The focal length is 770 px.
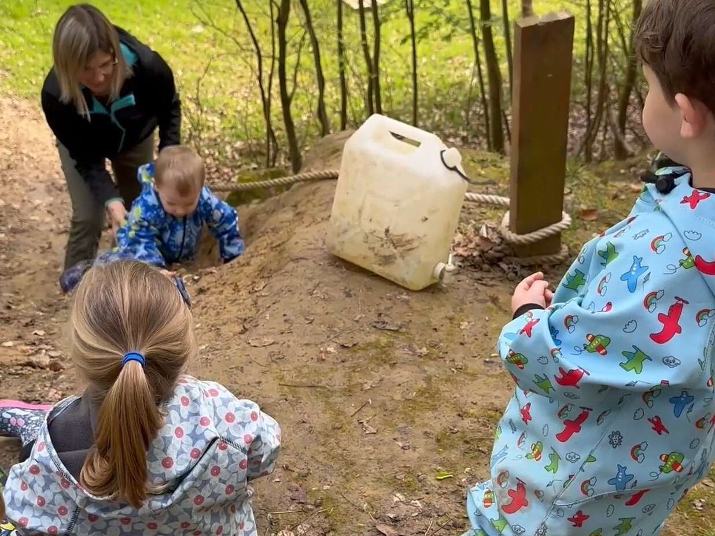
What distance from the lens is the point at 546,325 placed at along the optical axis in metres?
1.42

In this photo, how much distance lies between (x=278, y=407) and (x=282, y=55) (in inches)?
132

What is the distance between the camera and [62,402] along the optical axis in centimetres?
188

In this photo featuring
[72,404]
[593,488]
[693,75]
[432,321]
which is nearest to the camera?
[693,75]

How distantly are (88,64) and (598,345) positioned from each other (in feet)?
10.1

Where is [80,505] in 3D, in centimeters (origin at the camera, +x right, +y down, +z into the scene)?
(-63, 54, 175)

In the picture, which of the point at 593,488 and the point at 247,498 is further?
the point at 247,498

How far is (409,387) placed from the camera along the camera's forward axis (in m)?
2.96

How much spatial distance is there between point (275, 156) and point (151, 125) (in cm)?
240

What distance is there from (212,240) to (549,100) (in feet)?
7.69

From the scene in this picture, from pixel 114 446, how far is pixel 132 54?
287 cm

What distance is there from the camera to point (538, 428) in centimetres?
160

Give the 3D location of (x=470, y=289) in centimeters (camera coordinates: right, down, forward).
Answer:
(52, 10, 359)

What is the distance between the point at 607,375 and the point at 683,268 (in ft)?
0.74

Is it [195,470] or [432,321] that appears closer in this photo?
[195,470]

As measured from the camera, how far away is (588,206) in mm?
4500

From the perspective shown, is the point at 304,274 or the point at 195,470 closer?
the point at 195,470

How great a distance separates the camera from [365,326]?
10.9 feet

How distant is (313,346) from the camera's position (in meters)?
3.21

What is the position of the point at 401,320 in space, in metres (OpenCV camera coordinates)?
(0.19, 0.23, 3.35)

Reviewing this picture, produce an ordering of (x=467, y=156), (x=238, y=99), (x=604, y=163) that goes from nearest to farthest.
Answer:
(x=467, y=156)
(x=604, y=163)
(x=238, y=99)

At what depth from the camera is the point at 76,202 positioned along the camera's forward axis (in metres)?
4.47

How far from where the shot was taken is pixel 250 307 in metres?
3.59
